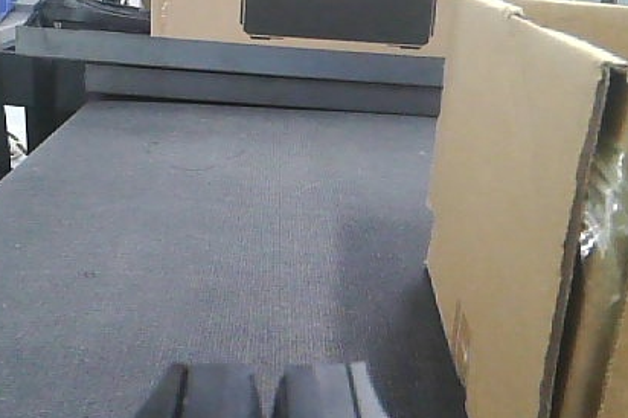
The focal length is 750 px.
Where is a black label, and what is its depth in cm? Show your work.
Position in the image: (299, 6)
Opposite edges: (242, 3), (434, 15)
Size in the image = √((434 − 242)² + (15 − 3)²) = 192 px
Physical size ≈ 23.8 cm
Distance from the camera = focal length × physical size / size in the image = 750 × 23.8 / 192 = 93.0 cm
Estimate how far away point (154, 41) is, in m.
0.925
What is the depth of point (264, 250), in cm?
56.2
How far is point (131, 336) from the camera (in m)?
0.438
